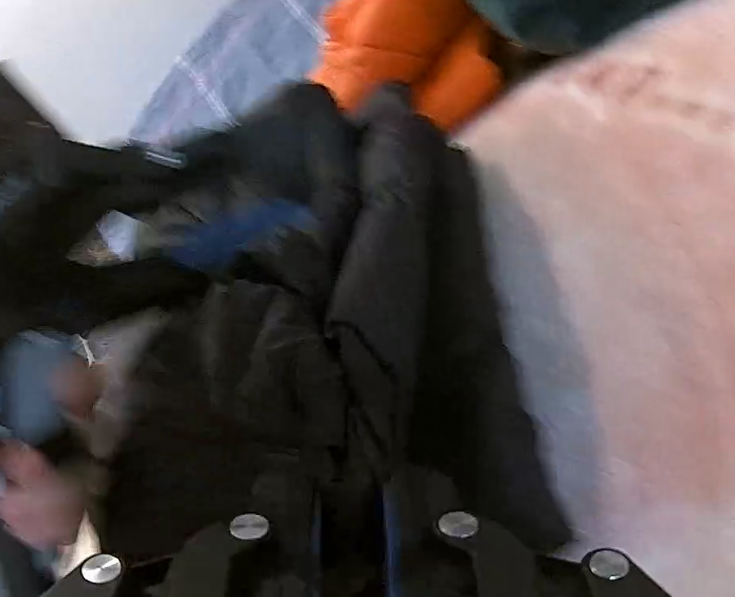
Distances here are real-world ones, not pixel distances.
Query: Point (483, 203) from point (435, 501), distance?
Result: about 18.8 cm
Query: Tell me the distance between the camera and point (410, 352).
Result: about 14.5 cm
Query: Could you estimate how far point (696, 320) is from the camera?
Result: about 12.2 cm
Query: Find out if point (109, 586) is farther than 10 cm from the camera
True or false?
Result: false
Query: Is point (574, 293) located more distant from the camera compared to point (483, 203)? True or false?
Result: false
Query: Tell me: point (527, 82) or point (435, 501), which is nearer the camera?
Result: point (435, 501)
Query: Calculate the distance from point (410, 352) to point (527, 82).
Result: about 23.7 cm
